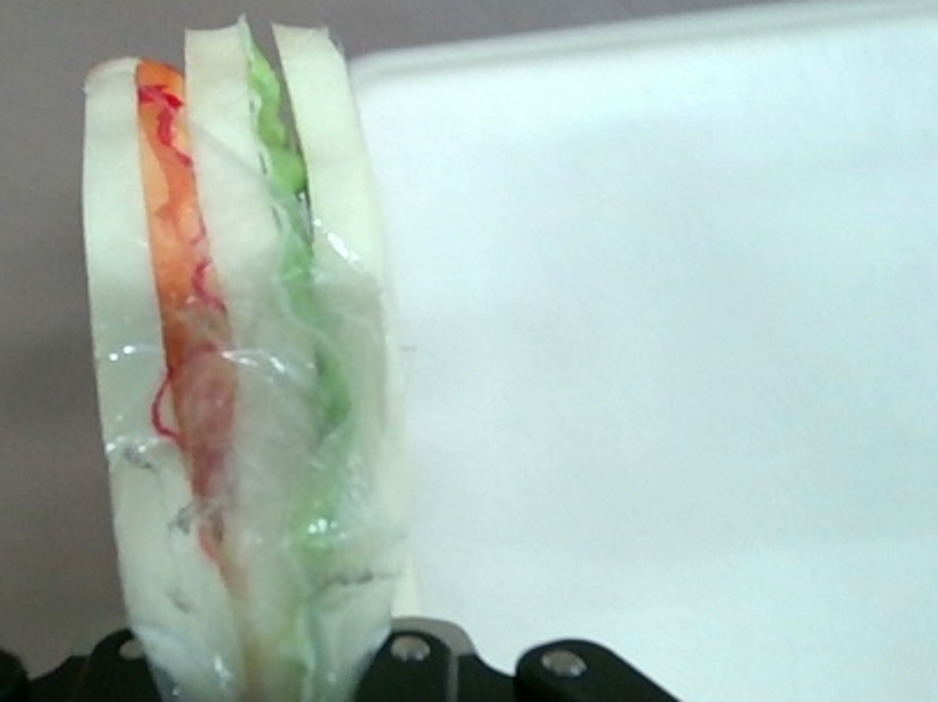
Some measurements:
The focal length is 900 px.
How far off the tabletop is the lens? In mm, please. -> 305
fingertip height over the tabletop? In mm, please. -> 153
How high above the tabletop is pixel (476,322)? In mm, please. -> 0
